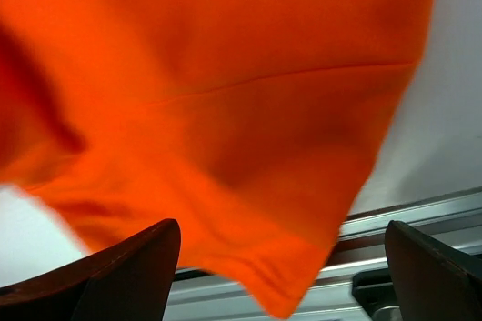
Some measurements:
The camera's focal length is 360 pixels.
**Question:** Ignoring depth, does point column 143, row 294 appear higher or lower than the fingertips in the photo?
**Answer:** lower

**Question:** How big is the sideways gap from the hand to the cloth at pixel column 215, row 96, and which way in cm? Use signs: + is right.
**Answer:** -2

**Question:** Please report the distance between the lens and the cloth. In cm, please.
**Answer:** 13

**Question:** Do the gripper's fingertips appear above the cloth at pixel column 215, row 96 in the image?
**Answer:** no

